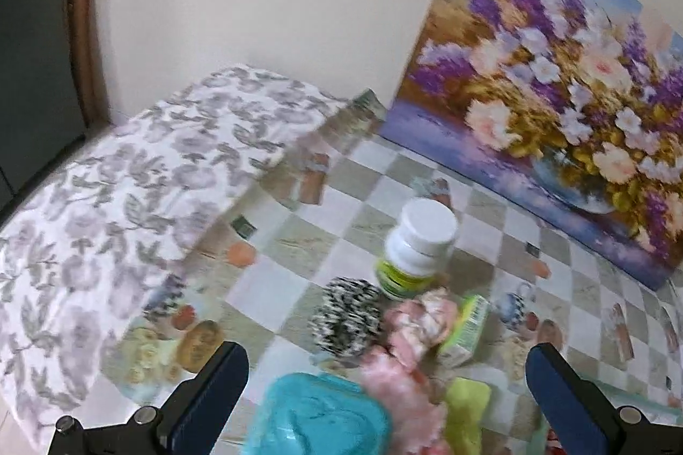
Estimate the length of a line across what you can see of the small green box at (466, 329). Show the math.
True size ≈ 7.8 cm
Edge pixels: (447, 368), (483, 297)
Size in pixels = √((483 − 447)² + (368 − 297)²) = 80 px
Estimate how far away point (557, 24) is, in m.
0.33
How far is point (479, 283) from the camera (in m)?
0.38
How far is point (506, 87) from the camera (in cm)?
40.8
